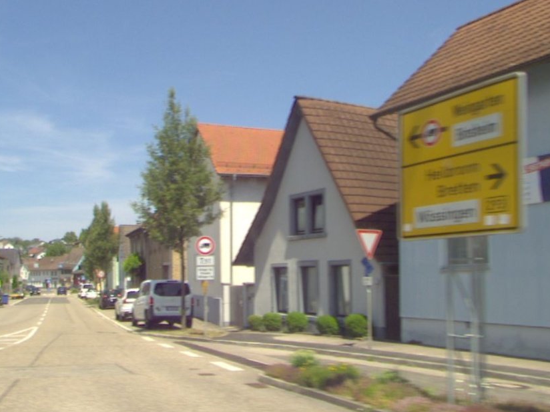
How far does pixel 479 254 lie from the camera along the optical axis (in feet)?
62.8

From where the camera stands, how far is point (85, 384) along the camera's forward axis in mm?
9259

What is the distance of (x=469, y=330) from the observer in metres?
16.6

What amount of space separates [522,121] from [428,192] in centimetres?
134

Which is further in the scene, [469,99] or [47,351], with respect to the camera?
[47,351]

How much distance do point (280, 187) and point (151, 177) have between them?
15.5 feet

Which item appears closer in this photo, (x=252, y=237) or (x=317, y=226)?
(x=317, y=226)

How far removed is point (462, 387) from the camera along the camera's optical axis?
11.4 m

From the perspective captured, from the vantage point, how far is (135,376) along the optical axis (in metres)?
10.4

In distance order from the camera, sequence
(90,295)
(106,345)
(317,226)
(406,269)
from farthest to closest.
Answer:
(90,295), (317,226), (406,269), (106,345)

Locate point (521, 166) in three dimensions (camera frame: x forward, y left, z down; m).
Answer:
(6.68, -2.35, -0.35)

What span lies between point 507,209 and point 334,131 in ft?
52.5

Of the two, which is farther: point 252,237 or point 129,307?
point 129,307

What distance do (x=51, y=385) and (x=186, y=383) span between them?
206cm

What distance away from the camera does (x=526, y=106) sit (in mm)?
6602

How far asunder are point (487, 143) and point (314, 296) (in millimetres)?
16071

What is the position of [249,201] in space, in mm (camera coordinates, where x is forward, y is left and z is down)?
(31680, 1260, -179)

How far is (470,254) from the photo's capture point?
1926 cm

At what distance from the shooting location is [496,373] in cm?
1336

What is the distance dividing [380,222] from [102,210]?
39.3 meters

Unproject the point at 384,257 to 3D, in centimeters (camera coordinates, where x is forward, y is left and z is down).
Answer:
(1944, -314, 144)

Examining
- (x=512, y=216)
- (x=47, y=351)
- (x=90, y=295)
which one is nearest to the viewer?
(x=512, y=216)

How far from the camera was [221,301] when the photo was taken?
3051 cm
